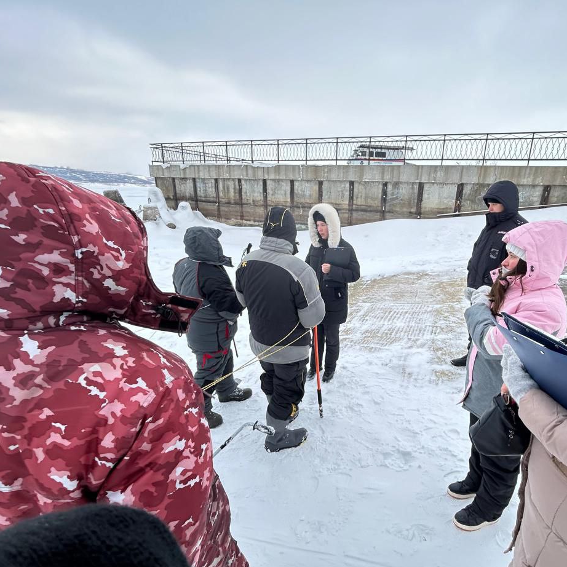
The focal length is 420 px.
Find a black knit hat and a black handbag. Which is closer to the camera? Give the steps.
Black knit hat: at (281, 226), depth ≈ 255.2 cm
Black handbag: at (500, 430), depth ≈ 162.4 cm
Compare the depths: 162.4 < 255.2
Closer to the camera: black handbag
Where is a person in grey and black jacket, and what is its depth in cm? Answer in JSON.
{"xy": [280, 320], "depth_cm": 258.9}
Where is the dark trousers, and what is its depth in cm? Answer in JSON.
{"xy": [491, 480], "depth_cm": 211.9}
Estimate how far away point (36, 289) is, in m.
1.018
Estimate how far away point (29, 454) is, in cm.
98.8
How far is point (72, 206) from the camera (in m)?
1.030
